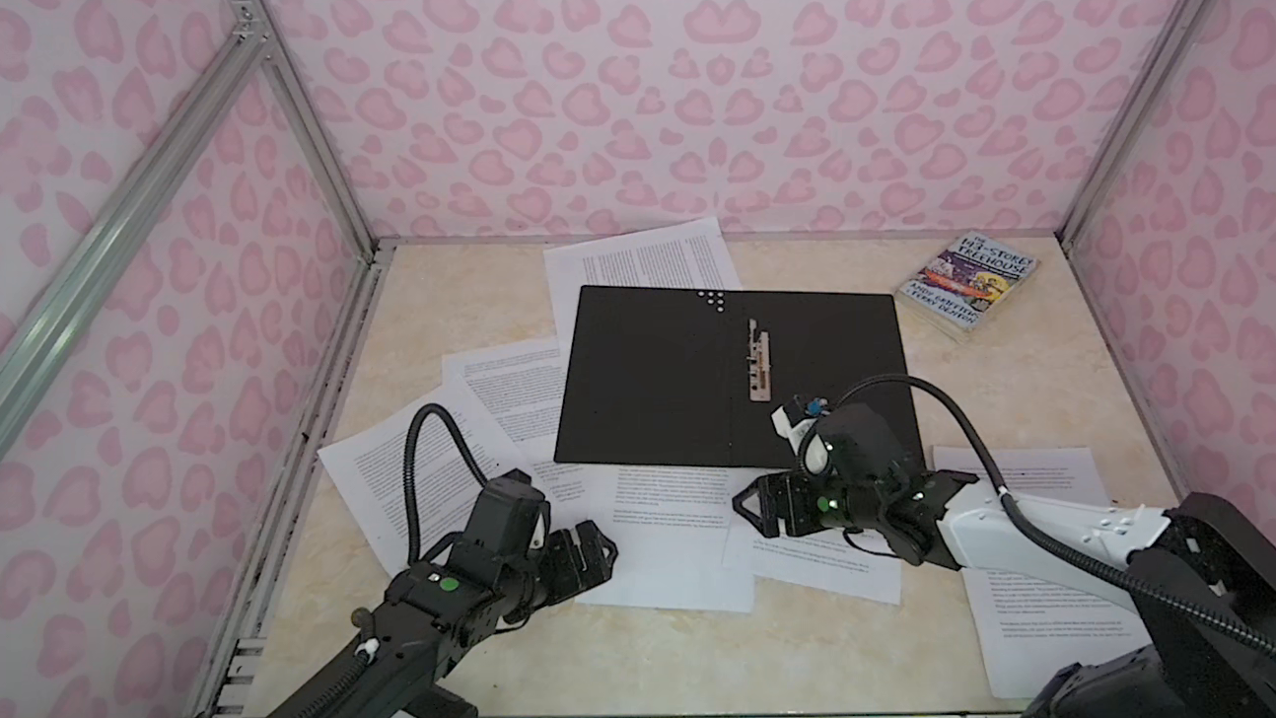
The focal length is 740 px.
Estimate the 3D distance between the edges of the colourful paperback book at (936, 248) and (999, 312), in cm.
14.7
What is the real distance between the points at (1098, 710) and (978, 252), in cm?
73.3
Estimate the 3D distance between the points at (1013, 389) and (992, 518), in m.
0.515
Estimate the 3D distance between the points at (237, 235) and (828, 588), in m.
0.854
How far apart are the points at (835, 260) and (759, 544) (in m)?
0.504
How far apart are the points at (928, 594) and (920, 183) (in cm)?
63.6
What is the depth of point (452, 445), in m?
0.780
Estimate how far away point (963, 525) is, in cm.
61.5
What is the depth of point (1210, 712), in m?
0.464
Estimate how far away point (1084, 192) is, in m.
1.194
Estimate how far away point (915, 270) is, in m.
1.183
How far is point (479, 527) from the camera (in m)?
0.667
